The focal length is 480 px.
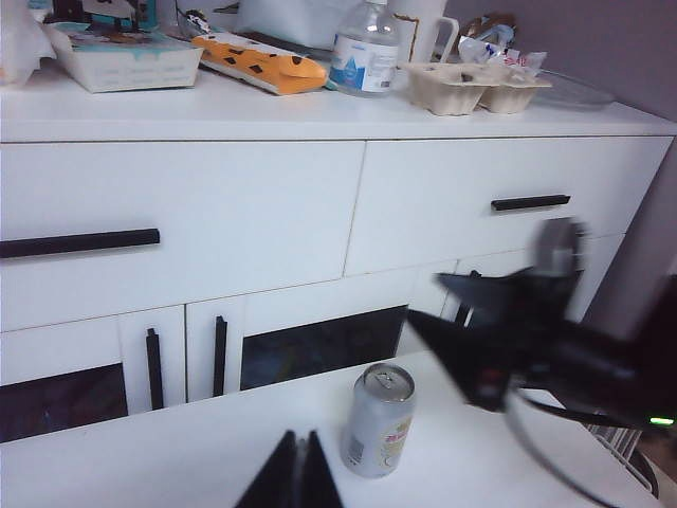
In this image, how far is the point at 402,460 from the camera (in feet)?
1.80

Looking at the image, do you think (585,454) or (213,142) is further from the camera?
(585,454)

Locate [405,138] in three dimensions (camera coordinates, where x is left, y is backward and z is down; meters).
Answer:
(-0.068, -0.566, -0.138)

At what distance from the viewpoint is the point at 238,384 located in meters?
0.66

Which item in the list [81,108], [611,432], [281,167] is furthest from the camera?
[611,432]

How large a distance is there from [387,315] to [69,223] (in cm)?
44.2

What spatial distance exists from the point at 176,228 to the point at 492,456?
0.45 m

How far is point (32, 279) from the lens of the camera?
0.46m

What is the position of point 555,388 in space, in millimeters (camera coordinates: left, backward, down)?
(-157, -363, 101)

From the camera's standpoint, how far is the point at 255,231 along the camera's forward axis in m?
0.54

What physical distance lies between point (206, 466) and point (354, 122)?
40.2 centimetres

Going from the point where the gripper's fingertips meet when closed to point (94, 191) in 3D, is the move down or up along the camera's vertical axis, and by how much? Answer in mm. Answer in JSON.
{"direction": "up", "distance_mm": 97}

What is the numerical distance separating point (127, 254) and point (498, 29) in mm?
838

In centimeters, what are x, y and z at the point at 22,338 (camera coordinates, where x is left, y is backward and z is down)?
(32.8, -48.7, 8.4)

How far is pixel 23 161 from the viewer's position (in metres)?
0.40

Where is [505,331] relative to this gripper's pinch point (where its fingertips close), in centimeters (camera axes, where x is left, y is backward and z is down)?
(-12.1, -24.6, 1.6)

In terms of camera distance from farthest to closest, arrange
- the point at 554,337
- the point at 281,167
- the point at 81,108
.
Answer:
the point at 281,167, the point at 81,108, the point at 554,337

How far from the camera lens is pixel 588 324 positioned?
3.376ft

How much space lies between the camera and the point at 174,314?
552mm

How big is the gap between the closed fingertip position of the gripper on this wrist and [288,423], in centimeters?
50.8

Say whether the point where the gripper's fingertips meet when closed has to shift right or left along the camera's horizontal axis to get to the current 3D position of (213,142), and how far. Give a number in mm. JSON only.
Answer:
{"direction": "left", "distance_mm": 121}

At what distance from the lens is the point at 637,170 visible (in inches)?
32.27

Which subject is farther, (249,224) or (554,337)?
(249,224)

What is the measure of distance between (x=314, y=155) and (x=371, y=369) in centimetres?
23.7

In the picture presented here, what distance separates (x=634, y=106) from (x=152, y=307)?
34.70 inches

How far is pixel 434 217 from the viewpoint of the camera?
65.7 cm
